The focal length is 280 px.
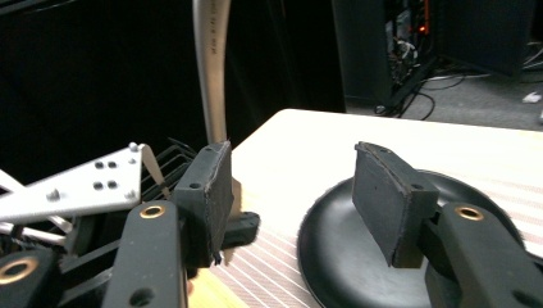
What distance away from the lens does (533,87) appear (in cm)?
138.3

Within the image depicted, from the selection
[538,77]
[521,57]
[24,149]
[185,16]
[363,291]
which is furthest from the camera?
[538,77]

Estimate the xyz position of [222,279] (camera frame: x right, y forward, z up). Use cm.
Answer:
(-6.2, 35.6, -16.0)

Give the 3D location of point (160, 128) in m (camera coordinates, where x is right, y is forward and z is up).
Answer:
(-0.460, 1.160, 0.103)

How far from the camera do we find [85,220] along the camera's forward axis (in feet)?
0.496

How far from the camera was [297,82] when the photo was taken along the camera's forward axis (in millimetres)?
1514

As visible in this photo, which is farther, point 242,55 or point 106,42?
point 242,55

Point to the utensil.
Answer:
(213, 63)

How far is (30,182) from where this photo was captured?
890 millimetres

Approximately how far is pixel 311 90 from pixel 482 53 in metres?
0.898

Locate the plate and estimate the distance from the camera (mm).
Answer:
(340, 256), 314 mm

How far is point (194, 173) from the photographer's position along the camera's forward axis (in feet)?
0.266

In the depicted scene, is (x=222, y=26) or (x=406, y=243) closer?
(x=406, y=243)

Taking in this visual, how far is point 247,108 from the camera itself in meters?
1.459

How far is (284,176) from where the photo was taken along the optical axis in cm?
47.6

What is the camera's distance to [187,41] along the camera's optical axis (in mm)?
1159

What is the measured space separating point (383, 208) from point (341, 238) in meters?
0.267

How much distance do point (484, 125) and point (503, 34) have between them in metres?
0.429

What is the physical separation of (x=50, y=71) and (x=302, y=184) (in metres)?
0.909
